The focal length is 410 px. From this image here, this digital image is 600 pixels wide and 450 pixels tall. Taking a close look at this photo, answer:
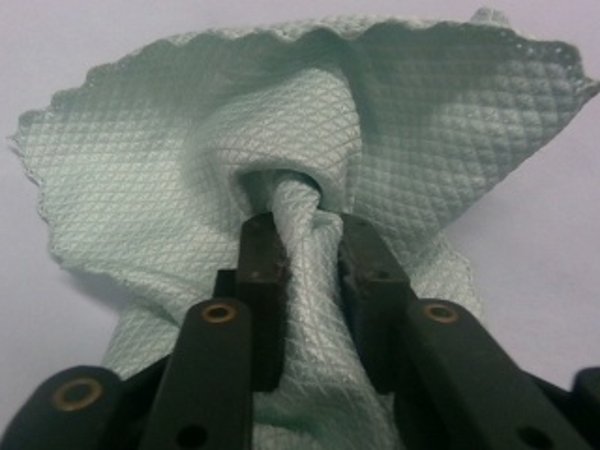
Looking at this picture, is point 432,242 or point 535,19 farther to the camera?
point 535,19

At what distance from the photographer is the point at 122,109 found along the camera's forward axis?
100 millimetres

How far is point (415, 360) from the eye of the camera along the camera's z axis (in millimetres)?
65

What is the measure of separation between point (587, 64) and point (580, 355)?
0.103 m

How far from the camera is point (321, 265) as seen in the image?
0.283 feet

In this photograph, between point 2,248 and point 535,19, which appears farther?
point 535,19

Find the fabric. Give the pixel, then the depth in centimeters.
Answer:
(284,149), 9.1 centimeters

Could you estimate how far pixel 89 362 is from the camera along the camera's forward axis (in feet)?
0.319

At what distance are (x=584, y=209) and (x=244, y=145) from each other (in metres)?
0.109

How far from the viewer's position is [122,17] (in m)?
0.139

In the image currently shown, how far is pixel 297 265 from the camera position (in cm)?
8.4

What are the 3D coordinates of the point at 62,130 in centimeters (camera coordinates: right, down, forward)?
(-6.1, -2.5, 10.0)

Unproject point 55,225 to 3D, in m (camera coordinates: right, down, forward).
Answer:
(-0.061, 0.000, 0.097)

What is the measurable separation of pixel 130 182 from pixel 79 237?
0.064 feet

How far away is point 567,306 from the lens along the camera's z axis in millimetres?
122

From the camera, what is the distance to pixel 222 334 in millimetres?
64

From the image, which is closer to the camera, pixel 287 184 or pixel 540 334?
pixel 287 184
